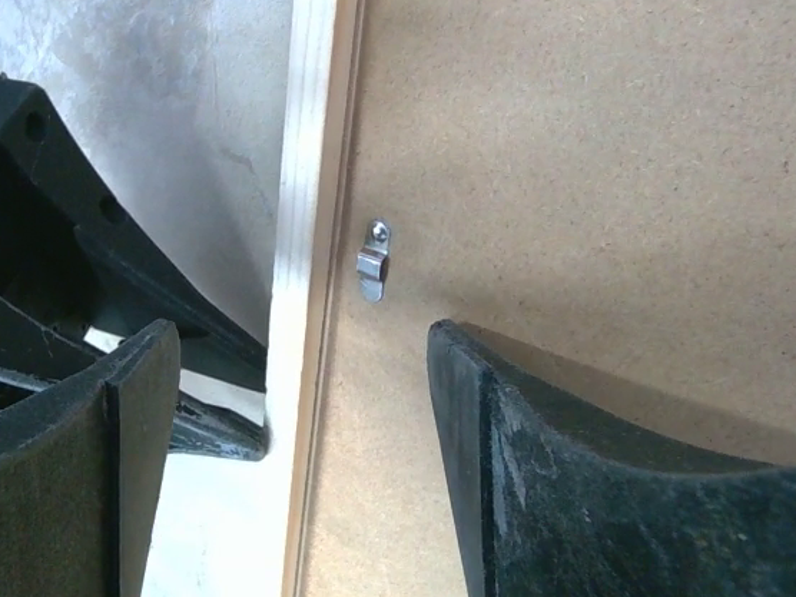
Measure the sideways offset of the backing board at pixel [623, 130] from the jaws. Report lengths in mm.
Should be 62 millimeters to the right.
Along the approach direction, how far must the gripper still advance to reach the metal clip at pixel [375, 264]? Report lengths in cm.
Something like 2.1 centimeters.
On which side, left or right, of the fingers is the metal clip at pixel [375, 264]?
The answer is right.
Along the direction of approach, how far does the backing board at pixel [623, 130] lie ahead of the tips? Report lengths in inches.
About 0.6 inches.
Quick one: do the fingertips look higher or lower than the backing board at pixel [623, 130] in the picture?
In the picture, the fingertips appear lower than the backing board at pixel [623, 130].
